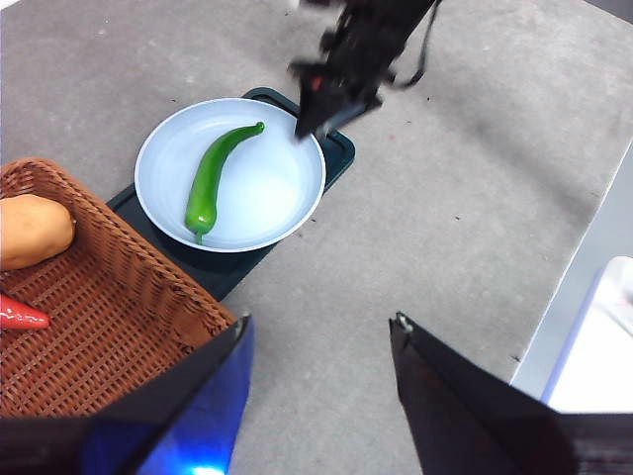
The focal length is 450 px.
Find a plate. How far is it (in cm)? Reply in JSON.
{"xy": [273, 173], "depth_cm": 52.3}
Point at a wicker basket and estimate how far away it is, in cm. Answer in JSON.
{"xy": [129, 314], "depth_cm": 41.8}
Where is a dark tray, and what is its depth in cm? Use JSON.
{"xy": [219, 271], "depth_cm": 45.6}
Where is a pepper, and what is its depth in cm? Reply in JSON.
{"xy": [201, 215], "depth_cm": 45.8}
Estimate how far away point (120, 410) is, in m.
0.080
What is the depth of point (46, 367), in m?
0.388
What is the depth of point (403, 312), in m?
0.457
